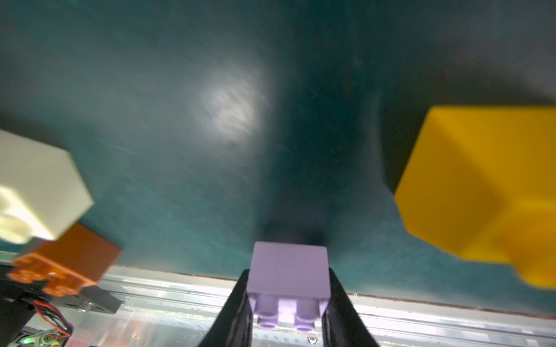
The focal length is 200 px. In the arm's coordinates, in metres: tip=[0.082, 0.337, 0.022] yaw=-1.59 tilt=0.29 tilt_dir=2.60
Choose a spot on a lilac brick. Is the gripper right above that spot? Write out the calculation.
Lilac brick: at (288, 267)
Spot straight below the gripper: (282, 282)
Error right in the picture ≈ 0.003 m
Error up in the picture ≈ 0.021 m
Picture right, in the arm's axes = (cos(yaw), sin(yaw)) = (cos(-1.59), sin(-1.59)) = (-0.019, -1.000)
Picture up, in the arm's axes = (-sin(yaw), cos(yaw)) = (1.000, -0.019)
Move = error right * picture right + error up * picture up = 0.003 * (-0.019, -1.000) + 0.021 * (1.000, -0.019) = (0.021, -0.003) m
Target = tip + move = (0.082, 0.337) + (0.021, -0.003) = (0.103, 0.334) m
Length of the move = sqrt(0.021^2 + (-0.003)^2) = 0.021 m
Lined up (within 0.02 m)? 0.021 >= 0.02, so no
